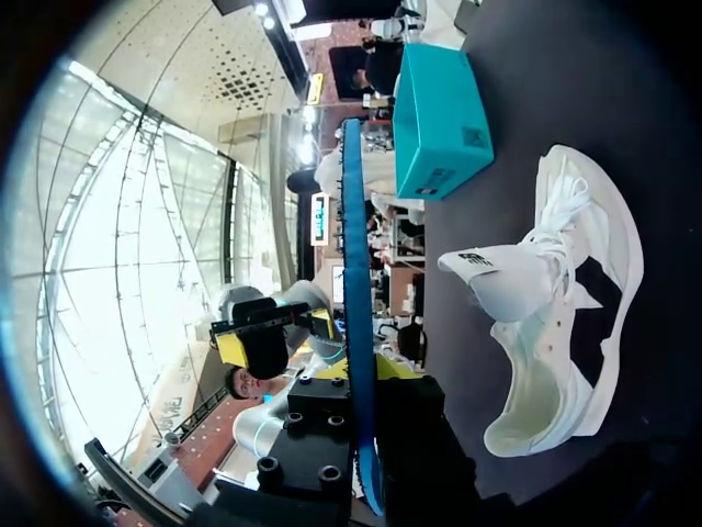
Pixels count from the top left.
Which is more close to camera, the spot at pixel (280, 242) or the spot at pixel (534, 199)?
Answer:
spot at pixel (534, 199)
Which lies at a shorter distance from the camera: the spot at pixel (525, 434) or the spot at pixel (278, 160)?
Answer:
spot at pixel (525, 434)
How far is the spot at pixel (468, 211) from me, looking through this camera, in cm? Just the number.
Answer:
47.7
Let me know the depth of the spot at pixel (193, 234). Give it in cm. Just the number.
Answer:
396.0
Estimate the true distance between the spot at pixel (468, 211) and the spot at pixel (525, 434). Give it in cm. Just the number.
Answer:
45.7
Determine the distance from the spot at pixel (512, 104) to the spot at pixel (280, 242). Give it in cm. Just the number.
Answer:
628.7
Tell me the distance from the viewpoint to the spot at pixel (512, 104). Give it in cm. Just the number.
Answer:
23.3
